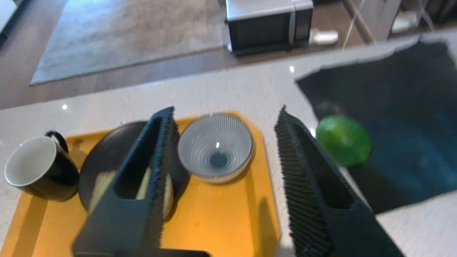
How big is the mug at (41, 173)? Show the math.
Real size ≈ 10.5 cm
Edges: (27, 141), (53, 199)
Size in pixels = √((53 - 27)² + (199 - 141)²) = 64 px
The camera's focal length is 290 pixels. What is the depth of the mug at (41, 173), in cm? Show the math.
Distance from the camera = focal length · real size / size in pixels = 290 · 10.5 / 64 = 47.6 cm
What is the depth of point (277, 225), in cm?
37.6
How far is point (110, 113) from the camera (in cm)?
60.0
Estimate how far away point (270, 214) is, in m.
0.386
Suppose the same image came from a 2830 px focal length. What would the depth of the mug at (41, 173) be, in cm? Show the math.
Distance from the camera = focal length · real size / size in pixels = 2830 · 10.5 / 64 = 464.3 cm
